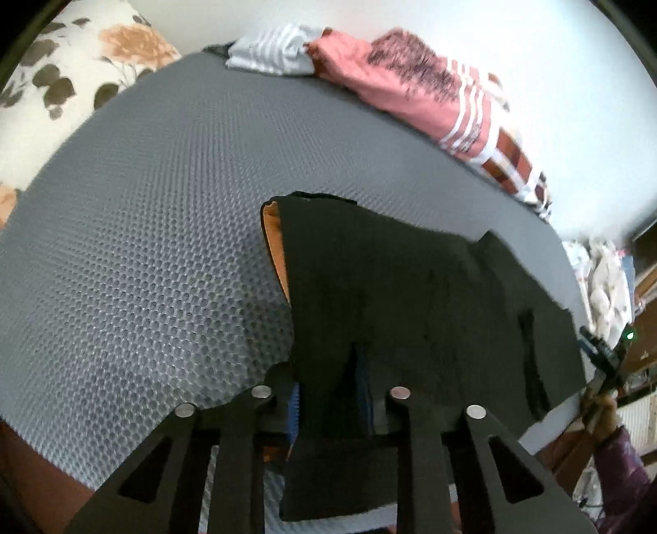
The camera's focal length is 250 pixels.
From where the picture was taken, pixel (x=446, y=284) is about 169 mm away.
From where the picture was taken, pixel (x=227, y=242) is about 150 mm away.
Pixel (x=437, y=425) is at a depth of 61 mm.
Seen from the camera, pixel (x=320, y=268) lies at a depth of 122 mm.
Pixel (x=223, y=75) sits 251 mm from the camera.
